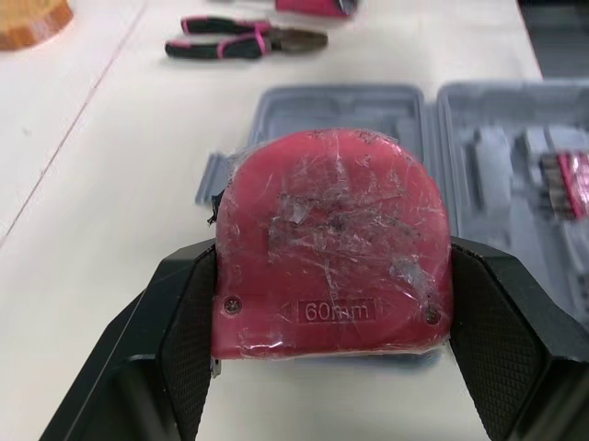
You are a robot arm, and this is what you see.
In terms of distance to the camera, which is greater: the pliers near [247, 41] or the tape measure near [336, 243]?
Answer:
pliers
how wide the tape measure near [336, 243] is? In cm, please.
Answer:
5.7
Between the tape measure near [336, 243] and the pliers near [247, 41], how far is it? In cm, please.
Answer:
30.1
